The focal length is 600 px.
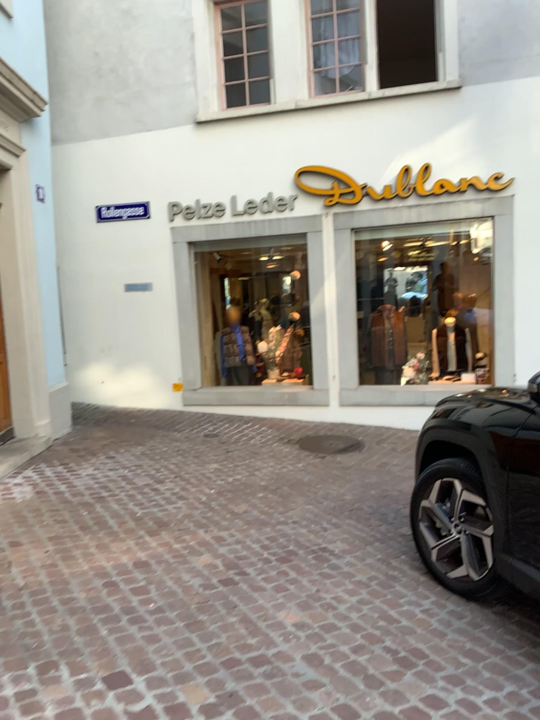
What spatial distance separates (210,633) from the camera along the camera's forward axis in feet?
8.47

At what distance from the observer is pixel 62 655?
2363 millimetres

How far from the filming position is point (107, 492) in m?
4.41

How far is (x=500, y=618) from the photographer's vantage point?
9.46 ft

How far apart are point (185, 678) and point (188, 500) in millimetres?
2084

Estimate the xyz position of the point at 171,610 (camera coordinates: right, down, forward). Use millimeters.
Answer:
(-455, 1153, 2752)

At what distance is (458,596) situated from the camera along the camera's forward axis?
3.08 meters

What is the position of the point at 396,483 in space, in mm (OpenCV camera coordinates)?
(1040, 1043, 4992)

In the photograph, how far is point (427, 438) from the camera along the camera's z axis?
10.7 ft

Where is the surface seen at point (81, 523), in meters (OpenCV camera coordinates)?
(-1.19, 1.03, 3.77)

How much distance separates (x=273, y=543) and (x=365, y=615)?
0.93m

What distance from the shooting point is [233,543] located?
11.8ft

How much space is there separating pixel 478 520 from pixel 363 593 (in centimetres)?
69

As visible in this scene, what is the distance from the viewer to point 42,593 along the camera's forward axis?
2.85 metres

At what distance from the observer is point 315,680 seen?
2305 mm
